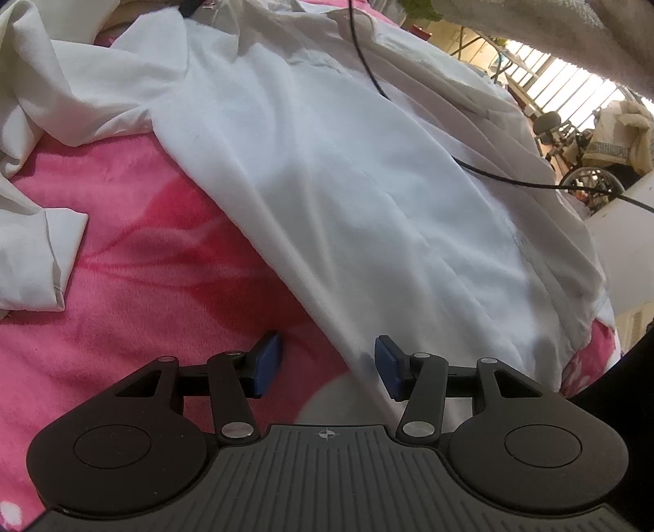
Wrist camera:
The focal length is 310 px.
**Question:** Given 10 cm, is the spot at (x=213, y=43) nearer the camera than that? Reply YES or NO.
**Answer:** NO

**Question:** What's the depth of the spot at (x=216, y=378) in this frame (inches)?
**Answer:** The depth is 3.2 in.

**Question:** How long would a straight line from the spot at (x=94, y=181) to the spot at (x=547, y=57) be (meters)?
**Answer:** My estimate is 2.938 m.

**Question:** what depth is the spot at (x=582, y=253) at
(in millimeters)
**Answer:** Somewhere near 232 mm.

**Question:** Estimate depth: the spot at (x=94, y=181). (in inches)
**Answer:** 5.2 in or so.

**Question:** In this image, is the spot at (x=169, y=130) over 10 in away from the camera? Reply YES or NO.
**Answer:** NO

